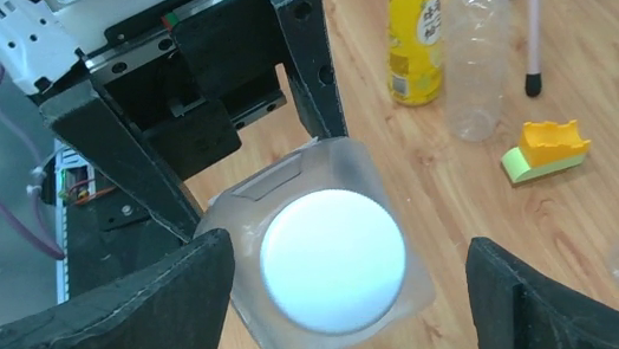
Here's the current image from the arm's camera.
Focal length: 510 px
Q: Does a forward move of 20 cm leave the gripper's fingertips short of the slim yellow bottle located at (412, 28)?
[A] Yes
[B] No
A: A
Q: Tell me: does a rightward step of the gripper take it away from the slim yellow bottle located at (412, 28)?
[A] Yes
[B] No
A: B
